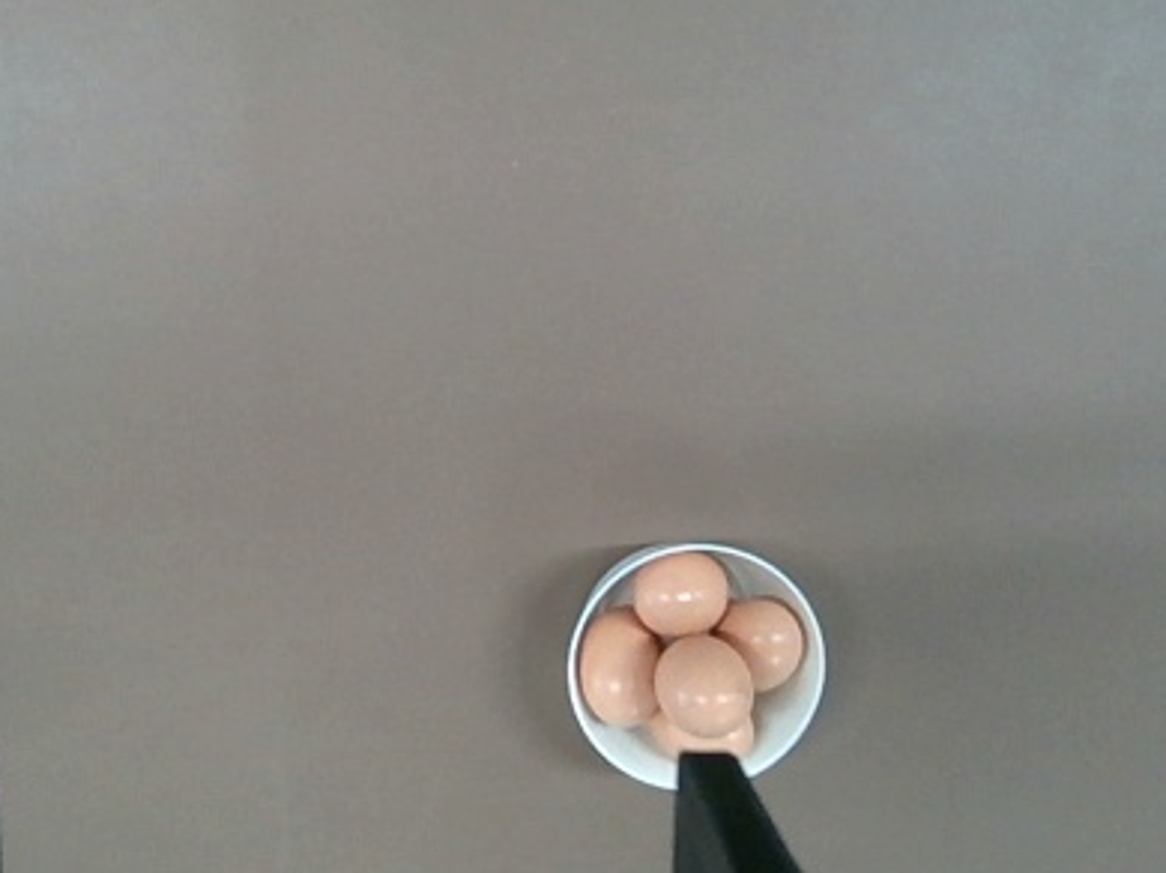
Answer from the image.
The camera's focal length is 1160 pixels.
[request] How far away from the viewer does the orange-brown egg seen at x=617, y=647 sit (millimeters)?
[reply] Looks like 528 millimeters.
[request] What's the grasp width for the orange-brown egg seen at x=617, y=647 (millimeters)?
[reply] I'd put it at 34 millimeters.
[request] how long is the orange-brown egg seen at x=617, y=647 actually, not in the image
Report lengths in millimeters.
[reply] Probably 52 millimeters.
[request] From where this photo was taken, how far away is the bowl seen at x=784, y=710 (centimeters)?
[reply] It's roughly 53.7 centimeters from the lens.
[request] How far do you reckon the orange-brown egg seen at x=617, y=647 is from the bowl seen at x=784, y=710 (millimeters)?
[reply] I get 87 millimeters.
